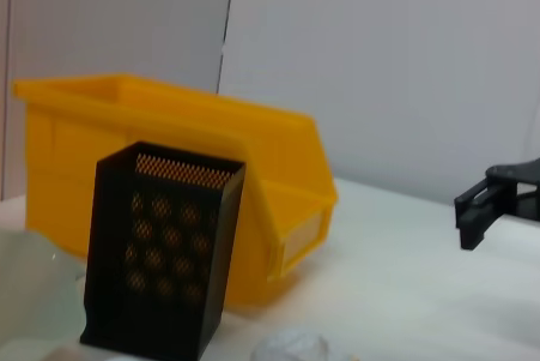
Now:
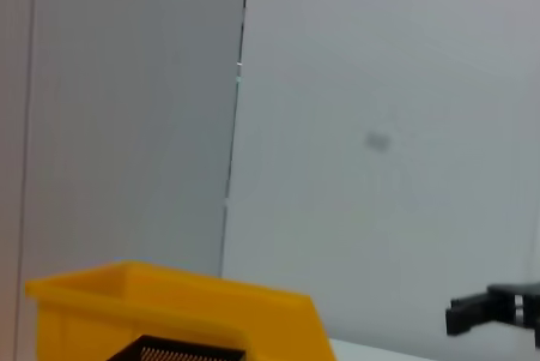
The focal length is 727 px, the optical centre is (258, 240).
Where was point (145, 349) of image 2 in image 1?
[141, 155]
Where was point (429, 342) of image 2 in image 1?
[424, 181]
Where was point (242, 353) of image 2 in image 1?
[241, 164]
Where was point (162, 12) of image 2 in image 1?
out of view
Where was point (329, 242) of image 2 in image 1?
[332, 75]
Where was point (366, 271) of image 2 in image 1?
[368, 108]
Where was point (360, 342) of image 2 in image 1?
[355, 180]
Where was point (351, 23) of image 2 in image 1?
out of view
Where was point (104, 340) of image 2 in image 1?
[97, 147]
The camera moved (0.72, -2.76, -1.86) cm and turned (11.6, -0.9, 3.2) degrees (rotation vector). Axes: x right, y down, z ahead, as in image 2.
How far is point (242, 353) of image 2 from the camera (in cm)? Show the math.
Same point in image 1: (241, 164)
Lens distortion: small
Corrected for the turn = (241, 164) rotated by (-11.6, 0.9, -3.2) degrees = (252, 312)
Parallax in y = 312 - 353 = -41 px
Pixels from centre = 312 - 240 = 72 px
Depth = (focal length * move down - pixels from centre * move ahead) / parallax = (727 * (-2.76) - 72 * (-1.86)) / (-41) = (-2006.52 - (-133.92)) / (-41) = -1872.6 / (-41) = 45.7 cm
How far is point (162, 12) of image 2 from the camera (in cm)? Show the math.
Same point in image 1: out of view, so can't triangulate
Depth by eye ≈ 80.2 cm
